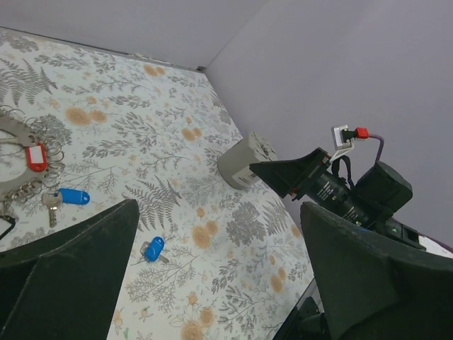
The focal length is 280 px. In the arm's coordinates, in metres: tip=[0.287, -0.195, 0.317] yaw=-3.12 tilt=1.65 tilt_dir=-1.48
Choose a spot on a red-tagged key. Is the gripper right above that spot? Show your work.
Red-tagged key: at (37, 159)
Where the gripper would land: (42, 331)
Offset right in the image ≈ -0.101 m
Offset up in the image ≈ 0.199 m
Image right, in the arm's axes = (cos(yaw), sin(yaw)) = (cos(-3.12), sin(-3.12)) = (-1.000, -0.022)
Image up, in the arm's axes = (-sin(yaw), cos(yaw)) = (0.022, -1.000)
Move = offset right × image right + offset up × image up = -0.101 × (-1.000, -0.022) + 0.199 × (0.022, -1.000) = (0.105, -0.197) m
New position = tip + move = (0.287, -0.195) + (0.105, -0.197) = (0.392, -0.392) m
Length of the move = √(0.105² + (-0.197)²) = 0.223 m
Lined up (within 0.02 m)? 0.223 ≥ 0.02, so no
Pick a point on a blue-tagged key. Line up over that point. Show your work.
Blue-tagged key: at (73, 196)
Where the gripper would land: (42, 331)
Offset right in the image ≈ -0.035 m, after correcting for the viewing angle (in raw pixels, the point is right of the landing spot)
Offset up in the image ≈ 0.170 m
Image right, in the arm's axes = (cos(yaw), sin(yaw)) = (cos(-3.12), sin(-3.12)) = (-1.000, -0.022)
Image up, in the arm's axes = (-sin(yaw), cos(yaw)) = (0.022, -1.000)
Move = offset right × image right + offset up × image up = -0.035 × (-1.000, -0.022) + 0.170 × (0.022, -1.000) = (0.039, -0.169) m
New position = tip + move = (0.287, -0.195) + (0.039, -0.169) = (0.326, -0.364) m
Length of the move = √(0.039² + (-0.169)²) = 0.173 m
Lined up to begin with (within 0.02 m)? 0.173 ≥ 0.02, so no
